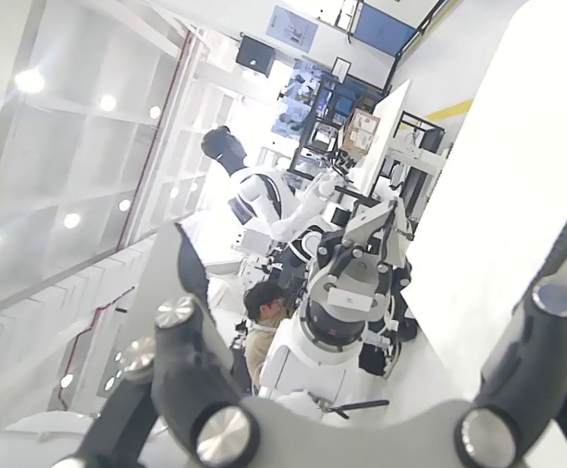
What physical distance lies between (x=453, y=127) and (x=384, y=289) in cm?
215.4

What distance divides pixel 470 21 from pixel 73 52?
15.778 ft

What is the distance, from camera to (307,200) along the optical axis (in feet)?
5.422

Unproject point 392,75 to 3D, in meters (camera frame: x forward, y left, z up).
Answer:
(4.498, -1.604, 2.292)

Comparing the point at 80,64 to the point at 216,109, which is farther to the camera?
the point at 216,109

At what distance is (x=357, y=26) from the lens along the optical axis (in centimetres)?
422.4

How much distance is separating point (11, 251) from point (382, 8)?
17.464 ft

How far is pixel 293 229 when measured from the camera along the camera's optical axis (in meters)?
1.752

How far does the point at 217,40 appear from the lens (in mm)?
5954

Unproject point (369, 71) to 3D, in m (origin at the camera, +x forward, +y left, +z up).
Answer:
(4.504, -1.265, 2.314)

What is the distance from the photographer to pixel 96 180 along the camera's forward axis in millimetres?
5840

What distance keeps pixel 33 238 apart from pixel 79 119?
1.621 metres

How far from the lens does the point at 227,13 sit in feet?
15.678

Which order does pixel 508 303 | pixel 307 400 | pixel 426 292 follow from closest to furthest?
1. pixel 508 303
2. pixel 307 400
3. pixel 426 292

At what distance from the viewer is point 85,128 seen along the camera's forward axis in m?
5.255

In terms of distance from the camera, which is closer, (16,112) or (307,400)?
(307,400)

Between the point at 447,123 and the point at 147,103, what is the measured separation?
17.493ft

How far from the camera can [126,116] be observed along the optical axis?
5.671 m

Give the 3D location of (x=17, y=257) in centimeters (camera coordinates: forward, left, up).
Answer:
(515.5, 311.1, -23.6)

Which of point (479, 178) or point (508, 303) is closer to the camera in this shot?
point (508, 303)

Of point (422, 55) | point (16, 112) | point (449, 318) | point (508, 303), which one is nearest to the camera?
point (508, 303)

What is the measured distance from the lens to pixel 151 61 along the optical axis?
19.348 ft

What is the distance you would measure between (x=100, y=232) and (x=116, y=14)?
317.6 centimetres
